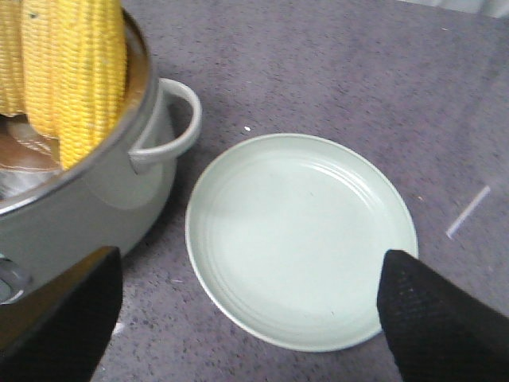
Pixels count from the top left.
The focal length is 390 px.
If a tool sits on the right side of the corn in the camera's view and pushes it sideways, will the corn move away from the gripper?
Yes

If the right half of the photo were blacked out, could you still see the corn?
Yes

